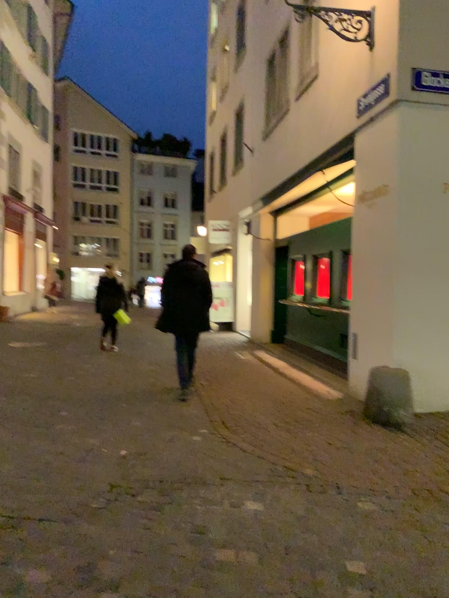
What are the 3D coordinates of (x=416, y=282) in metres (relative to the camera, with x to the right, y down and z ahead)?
(1.85, -0.09, 4.77)

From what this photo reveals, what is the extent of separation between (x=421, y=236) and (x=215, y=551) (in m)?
3.56

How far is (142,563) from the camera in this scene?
222cm

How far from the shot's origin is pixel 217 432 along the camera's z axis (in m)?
4.16

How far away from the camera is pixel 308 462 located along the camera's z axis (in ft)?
11.5

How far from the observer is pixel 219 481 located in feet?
10.3

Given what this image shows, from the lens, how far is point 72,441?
12.3 ft

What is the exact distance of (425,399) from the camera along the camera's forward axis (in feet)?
15.5

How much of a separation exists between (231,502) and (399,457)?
1502mm

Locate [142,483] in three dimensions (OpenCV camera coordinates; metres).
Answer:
(-0.50, 1.17, 3.05)

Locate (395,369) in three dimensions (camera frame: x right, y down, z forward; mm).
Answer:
(1671, 747, 4844)

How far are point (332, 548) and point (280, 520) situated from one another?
1.09ft

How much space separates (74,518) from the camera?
2.58 m

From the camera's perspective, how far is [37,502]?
2.74 meters

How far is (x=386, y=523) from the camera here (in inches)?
106
